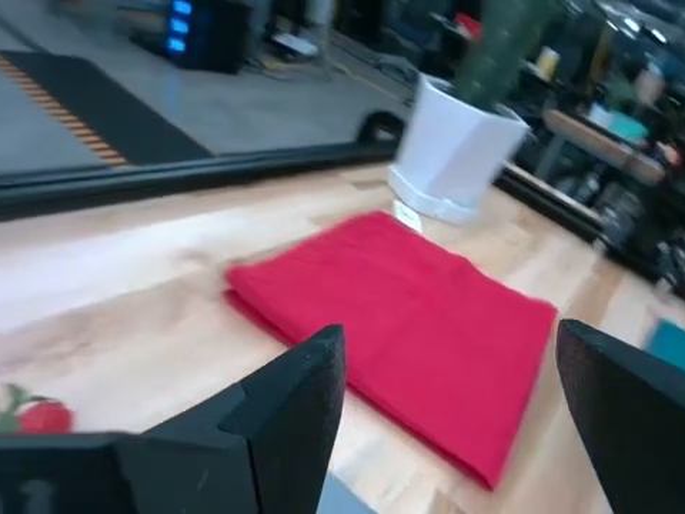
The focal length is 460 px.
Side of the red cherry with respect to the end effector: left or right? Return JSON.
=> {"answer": "left"}
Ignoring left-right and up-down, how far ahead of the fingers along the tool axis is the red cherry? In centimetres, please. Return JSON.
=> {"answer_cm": 6}
